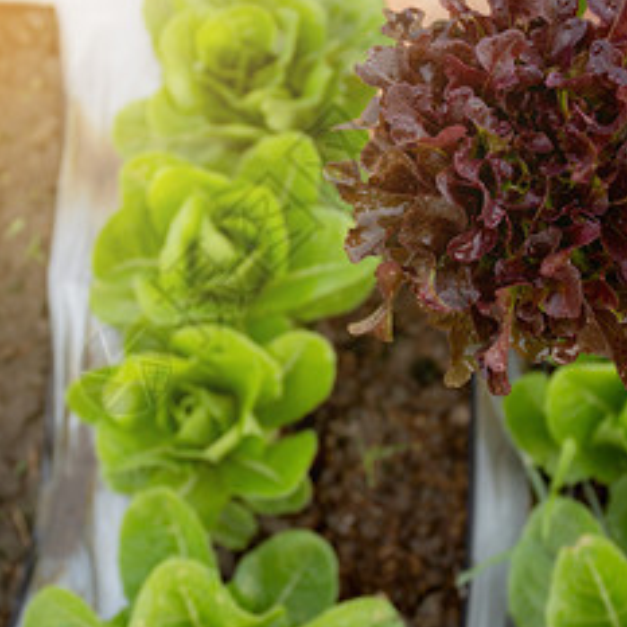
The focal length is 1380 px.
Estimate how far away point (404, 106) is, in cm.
77.8
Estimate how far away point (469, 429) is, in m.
1.310
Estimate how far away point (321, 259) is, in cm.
120.6
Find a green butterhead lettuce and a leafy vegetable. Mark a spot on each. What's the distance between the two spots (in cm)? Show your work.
Green butterhead lettuce: at (224, 243), depth ≈ 116.6 cm
Leafy vegetable: at (542, 168), depth ≈ 75.8 cm
Offset in the image plane ≈ 18.1 cm
Depth offset = 116.6 − 75.8 = 40.8 cm
Distance = √(offset in the image plane² + depth offset²) = √(18.1² + 40.8²) = 44.6 cm
